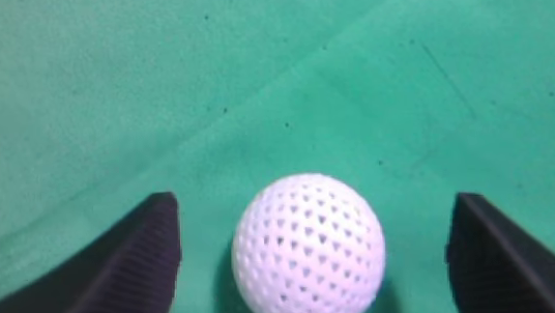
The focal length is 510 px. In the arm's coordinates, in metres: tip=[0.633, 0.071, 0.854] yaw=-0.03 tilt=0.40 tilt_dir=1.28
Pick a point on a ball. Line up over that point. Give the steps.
Ball: at (308, 255)
Where the gripper would land: (319, 232)
Gap right in the picture ≈ -0.003 m
Gap up in the picture ≈ -0.005 m
Picture right, in the arm's axes = (cos(yaw), sin(yaw)) = (cos(-0.03), sin(-0.03)) = (1.000, -0.030)
Picture up, in the arm's axes = (-sin(yaw), cos(yaw)) = (0.030, 1.000)
Move = gap right · picture right + gap up · picture up = -0.003 · (1.000, -0.030) + (-0.005) · (0.030, 1.000) = (-0.003, -0.005) m
New position = tip + move = (0.633, 0.071) + (-0.003, -0.005) = (0.630, 0.066) m
Distance to move = √((-0.003)² + (-0.005)²) = 0.006 m
Already lined up (within 0.02 m)? 0.006 < 0.02, so yes
